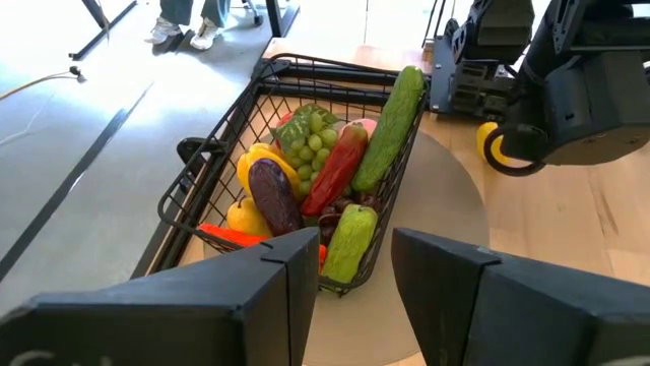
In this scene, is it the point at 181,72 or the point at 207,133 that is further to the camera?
the point at 181,72

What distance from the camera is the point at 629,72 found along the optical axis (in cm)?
22.6

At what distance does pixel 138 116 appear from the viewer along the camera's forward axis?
72.55 inches

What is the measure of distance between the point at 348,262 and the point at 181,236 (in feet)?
0.795

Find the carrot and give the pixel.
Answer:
[239, 236]

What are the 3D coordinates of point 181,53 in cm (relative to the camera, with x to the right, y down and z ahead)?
(-97.7, -89.1, 217.9)

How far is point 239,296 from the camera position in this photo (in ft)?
0.150

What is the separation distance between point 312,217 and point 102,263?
129.1cm

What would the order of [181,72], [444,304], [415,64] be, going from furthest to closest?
1. [181,72]
2. [415,64]
3. [444,304]

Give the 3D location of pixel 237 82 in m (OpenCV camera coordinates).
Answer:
(-0.535, -0.615, 1.937)

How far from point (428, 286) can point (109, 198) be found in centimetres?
174.7

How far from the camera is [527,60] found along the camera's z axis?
31.0 centimetres

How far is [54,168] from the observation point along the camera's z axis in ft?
5.387

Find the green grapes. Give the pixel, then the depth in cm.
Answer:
(320, 142), 40.1 cm

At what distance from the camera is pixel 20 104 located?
197.6cm

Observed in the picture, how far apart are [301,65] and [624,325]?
0.628 metres

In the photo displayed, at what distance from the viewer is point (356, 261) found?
1.113ft

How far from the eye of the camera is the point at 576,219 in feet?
1.411

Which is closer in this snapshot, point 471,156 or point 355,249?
point 355,249
